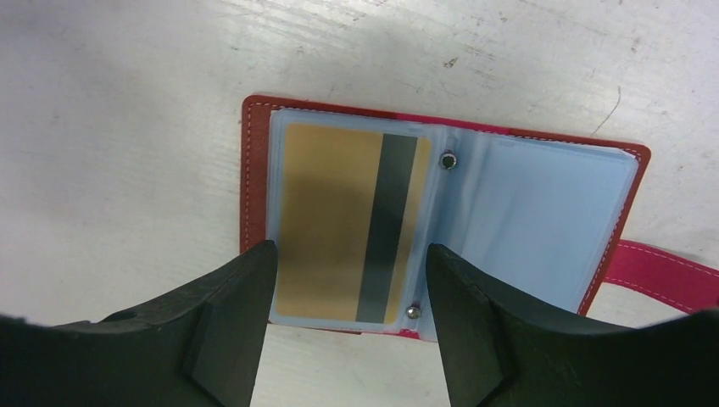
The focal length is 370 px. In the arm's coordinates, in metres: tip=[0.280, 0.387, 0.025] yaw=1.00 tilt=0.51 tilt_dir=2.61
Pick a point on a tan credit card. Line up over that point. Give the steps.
Tan credit card: pixel (353, 171)
Where the gripper would land: (349, 244)
Error right in the image ≈ 0.002 m
Error up in the image ≈ 0.031 m
Image right, in the arm's axes = (cos(yaw), sin(yaw)) = (cos(1.00), sin(1.00)) = (0.540, 0.841)
Image up, in the arm's axes = (-sin(yaw), cos(yaw)) = (-0.841, 0.540)
Move = error right × image right + error up × image up = 0.002 × (0.540, 0.841) + 0.031 × (-0.841, 0.540) = (-0.025, 0.018) m
Target = tip + move = (0.280, 0.387) + (-0.025, 0.018) = (0.255, 0.405) m
Length of the move = √((-0.025)² + 0.018²) = 0.031 m
Lined up before moving (within 0.02 m)? 0.031 ≥ 0.02, so no
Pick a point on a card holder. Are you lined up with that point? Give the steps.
Card holder: pixel (385, 186)
Where the gripper would land: (349, 244)
Error right in the image ≈ 0.013 m
Error up in the image ≈ 0.025 m
Image right, in the arm's axes = (cos(yaw), sin(yaw)) = (cos(1.00), sin(1.00)) = (0.540, 0.841)
Image up, in the arm's axes = (-sin(yaw), cos(yaw)) = (-0.841, 0.540)
Move = error right × image right + error up × image up = 0.013 × (0.540, 0.841) + 0.025 × (-0.841, 0.540) = (-0.014, 0.024) m
Target = tip + move = (0.280, 0.387) + (-0.014, 0.024) = (0.266, 0.411) m
Length of the move = √((-0.014)² + 0.024²) = 0.028 m
Lined up (within 0.02 m)? 0.028 ≥ 0.02, so no
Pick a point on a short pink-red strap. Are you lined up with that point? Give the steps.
Short pink-red strap: pixel (648, 270)
Where the gripper would land: (349, 244)
Error right in the image ≈ 0.133 m
Error up in the image ≈ -0.015 m
Image right, in the arm's axes = (cos(yaw), sin(yaw)) = (cos(1.00), sin(1.00)) = (0.540, 0.841)
Image up, in the arm's axes = (-sin(yaw), cos(yaw)) = (-0.841, 0.540)
Move = error right × image right + error up × image up = 0.133 × (0.540, 0.841) + (-0.015) × (-0.841, 0.540) = (0.084, 0.104) m
Target = tip + move = (0.280, 0.387) + (0.084, 0.104) = (0.364, 0.491) m
Length of the move = √(0.084² + 0.104²) = 0.134 m
Lined up (within 0.02 m)? 0.134 ≥ 0.02, so no
